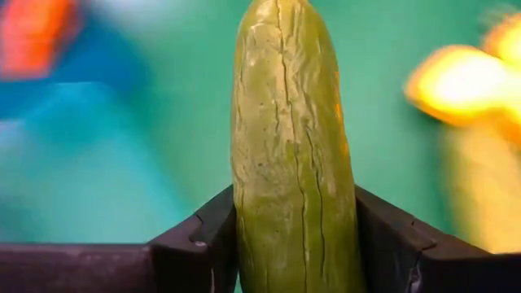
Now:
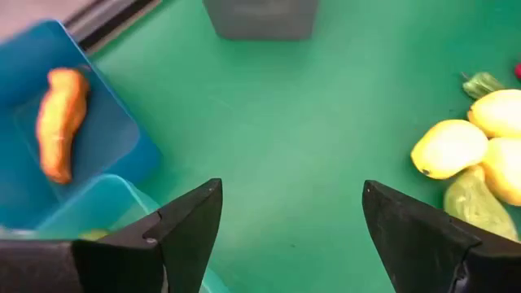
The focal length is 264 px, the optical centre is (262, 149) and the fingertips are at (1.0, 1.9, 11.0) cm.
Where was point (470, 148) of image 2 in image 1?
[484, 82]
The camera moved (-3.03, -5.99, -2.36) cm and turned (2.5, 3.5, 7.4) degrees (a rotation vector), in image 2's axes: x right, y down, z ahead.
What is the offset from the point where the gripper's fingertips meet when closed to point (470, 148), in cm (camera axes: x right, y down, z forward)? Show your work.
In image 1: (484, 82)
Lens distortion: small
Without the rotation = (484, 82) rotated by (-2.5, -3.5, -7.4) degrees = (446, 72)
Shift in y = 72 − 148 = -76 px
Pixels from centre = 72 − 149 = -77 px
Depth = (focal length × move down − pixels from centre × move ahead) ÷ shift = (264 × (-5.99) − (-77) × (-2.36)) ÷ (-76) = (-1581.36 − 181.72) ÷ (-76) = -1763.08 ÷ (-76) = 23.2 cm
Right of the camera ≈ 18.5 cm
Down from the camera ≈ -0.1 cm
Offset = (right, down, depth) − fingertips = (18.5, -0.1, 23.2) − (1.0, 1.9, 11.0) = (17.5, -2.0, 12.2) cm
Would closing now pinch that exact spot? no
